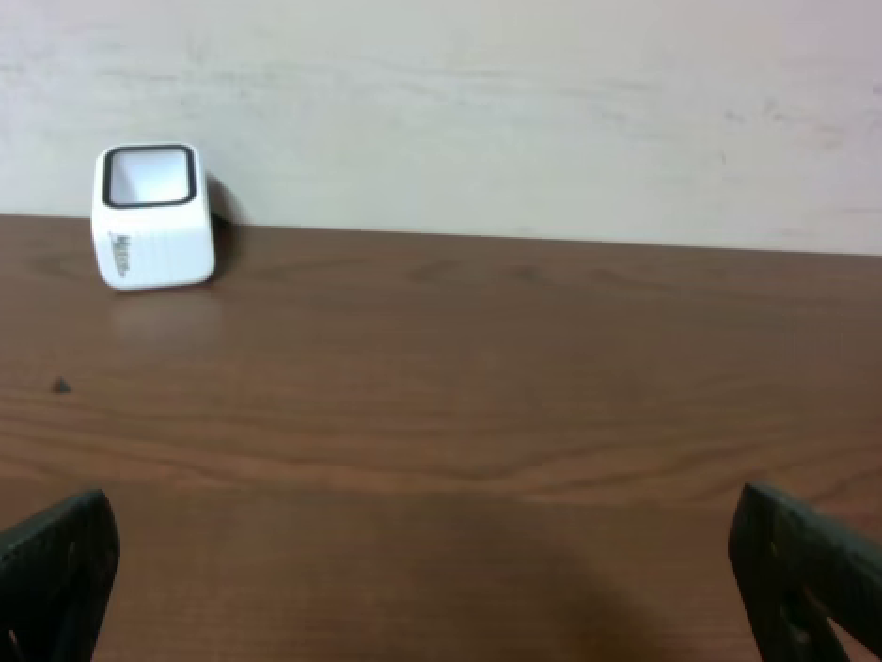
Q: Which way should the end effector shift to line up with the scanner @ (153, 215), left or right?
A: Left, that's it.
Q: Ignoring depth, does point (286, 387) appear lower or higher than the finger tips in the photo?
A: Point (286, 387) is higher in the photo.
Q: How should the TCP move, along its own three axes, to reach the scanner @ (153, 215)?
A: The gripper should go 8.0 in to the left, 1.9 in down and 15.0 in forward.
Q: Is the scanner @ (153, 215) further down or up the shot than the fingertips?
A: In the shot, the scanner @ (153, 215) appears further up.
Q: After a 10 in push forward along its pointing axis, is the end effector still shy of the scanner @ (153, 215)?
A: yes
